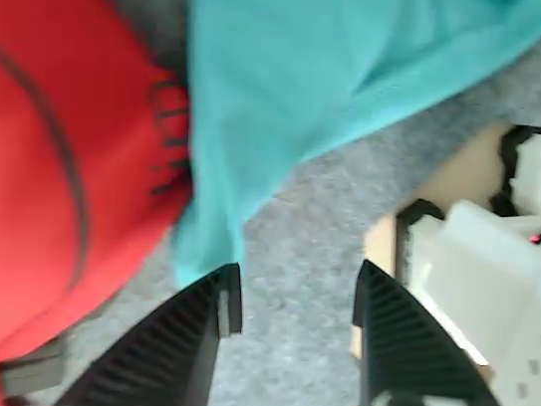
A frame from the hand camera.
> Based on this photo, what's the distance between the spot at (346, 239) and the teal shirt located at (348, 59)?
Approximately 2.8 inches.
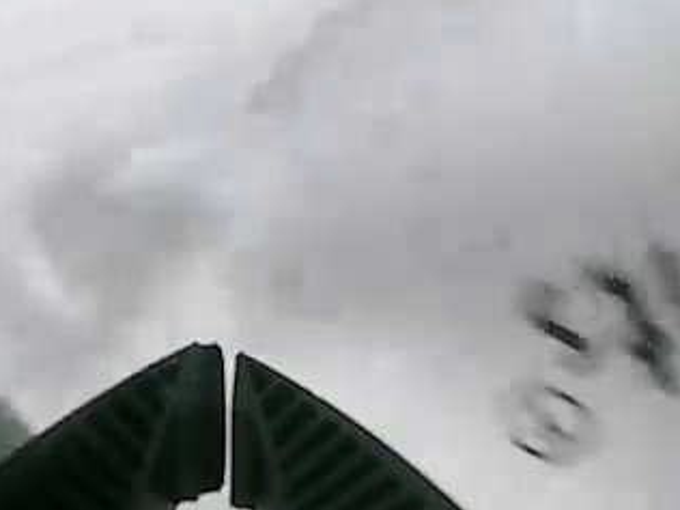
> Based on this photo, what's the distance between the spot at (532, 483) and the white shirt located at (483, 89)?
Approximately 3.2 inches.
